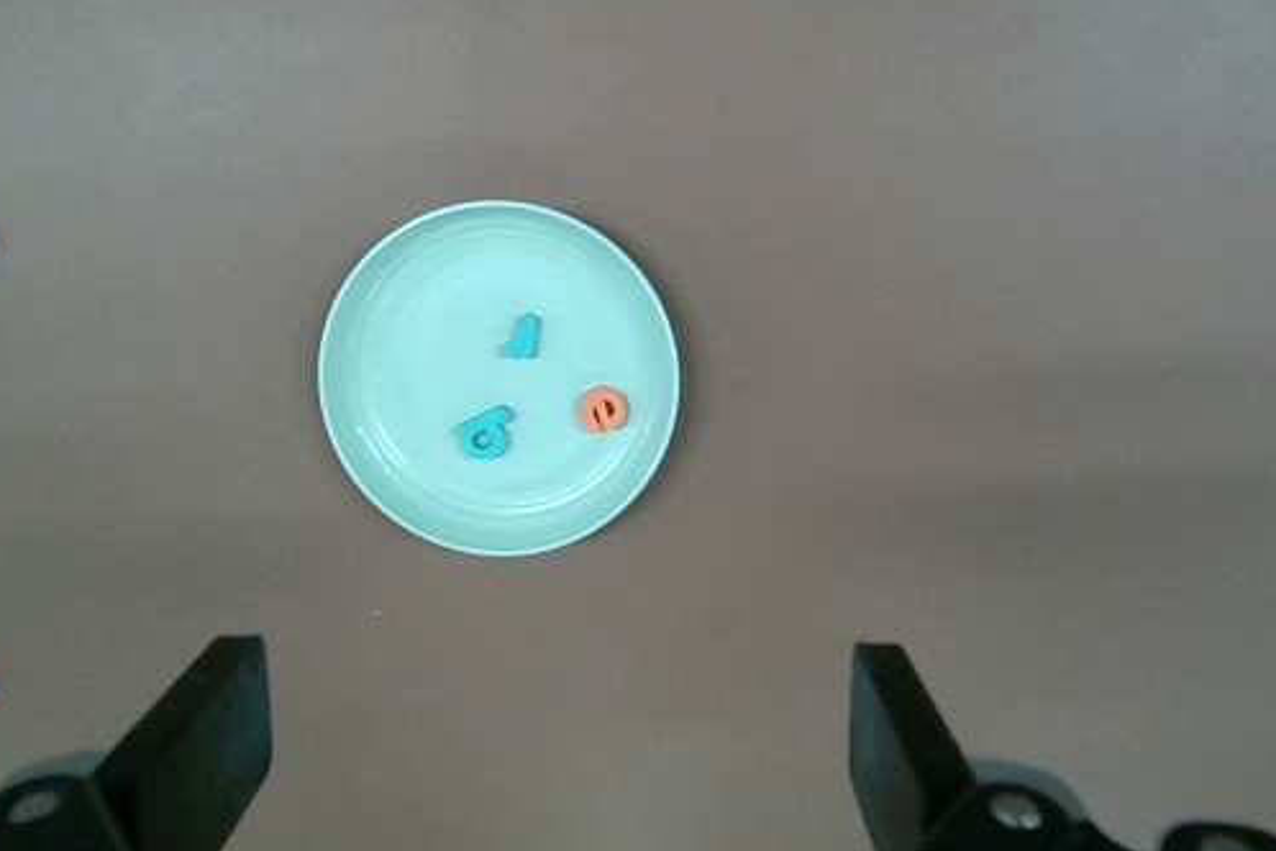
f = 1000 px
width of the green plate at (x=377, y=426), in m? 0.200
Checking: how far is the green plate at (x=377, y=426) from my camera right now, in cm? 56.4
